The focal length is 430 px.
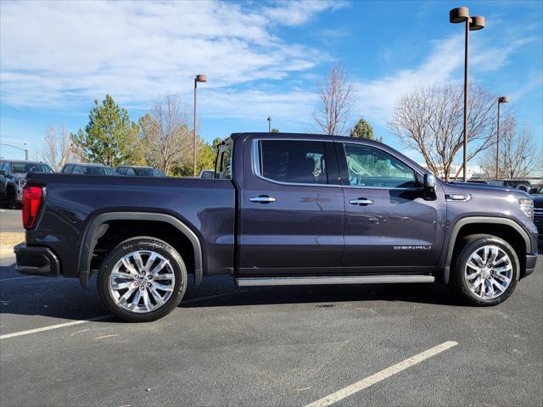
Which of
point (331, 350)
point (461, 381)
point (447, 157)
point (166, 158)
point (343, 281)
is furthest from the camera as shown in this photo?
point (166, 158)

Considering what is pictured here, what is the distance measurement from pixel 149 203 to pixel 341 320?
2278mm

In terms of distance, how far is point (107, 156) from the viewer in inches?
1661

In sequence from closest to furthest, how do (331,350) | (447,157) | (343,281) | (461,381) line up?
(461,381), (331,350), (343,281), (447,157)

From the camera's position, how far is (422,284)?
6098 mm

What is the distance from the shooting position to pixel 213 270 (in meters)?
4.37

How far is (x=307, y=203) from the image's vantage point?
4.42 m

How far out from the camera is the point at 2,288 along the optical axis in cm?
555

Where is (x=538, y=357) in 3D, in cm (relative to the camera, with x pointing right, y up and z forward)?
(222, -128, 354)

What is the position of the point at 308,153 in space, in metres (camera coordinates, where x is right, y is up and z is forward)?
(0.41, 0.55, 4.68)

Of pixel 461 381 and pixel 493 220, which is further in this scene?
pixel 493 220

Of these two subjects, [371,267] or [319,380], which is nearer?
[319,380]

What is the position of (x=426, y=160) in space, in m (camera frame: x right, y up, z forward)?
(7.95, 2.20, 21.88)

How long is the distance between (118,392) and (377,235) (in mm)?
2905

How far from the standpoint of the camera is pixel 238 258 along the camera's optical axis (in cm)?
438

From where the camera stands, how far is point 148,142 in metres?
33.6

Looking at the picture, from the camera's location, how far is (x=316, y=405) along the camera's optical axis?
9.11 feet

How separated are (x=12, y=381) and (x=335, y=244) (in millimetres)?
3033

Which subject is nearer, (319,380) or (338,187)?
(319,380)

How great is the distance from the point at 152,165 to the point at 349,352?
110 feet

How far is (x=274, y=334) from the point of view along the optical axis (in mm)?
4012

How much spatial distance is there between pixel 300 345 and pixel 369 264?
1.35 meters

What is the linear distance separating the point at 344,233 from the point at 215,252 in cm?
137
